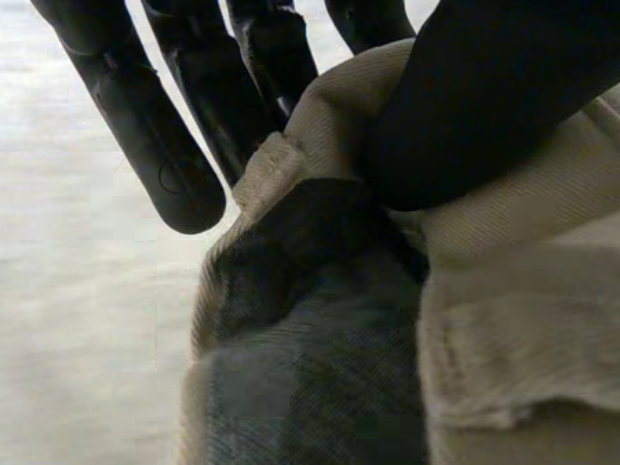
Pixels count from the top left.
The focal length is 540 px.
Checking the surface at (156, 462) against the surface at (22, 97), the one with less depth is the surface at (156, 462).
Measured from the camera, the closer of the surface at (149, 215) and the surface at (132, 420) is the surface at (132, 420).
Measured point to point, the surface at (6, 180) and the surface at (157, 411) are 340 millimetres apart.
Measured from the camera, the surface at (157, 411) is 574 millimetres away.
Measured point to point, the surface at (156, 462) and the surface at (149, 215) are 299 millimetres apart.
